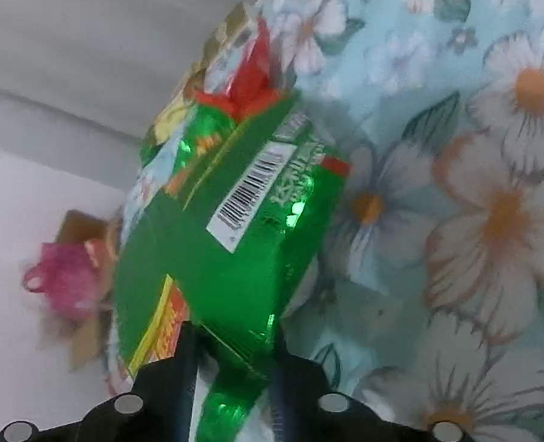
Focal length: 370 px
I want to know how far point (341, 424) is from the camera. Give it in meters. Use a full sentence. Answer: Point (341, 424) appears at a camera distance of 0.071 meters.
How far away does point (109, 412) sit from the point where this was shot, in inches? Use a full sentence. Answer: In this image, the depth of point (109, 412) is roughly 2.8 inches.
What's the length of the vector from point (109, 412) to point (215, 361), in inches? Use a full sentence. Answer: Between point (109, 412) and point (215, 361), the distance is 2.0 inches.
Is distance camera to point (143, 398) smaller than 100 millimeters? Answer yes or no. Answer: Yes.
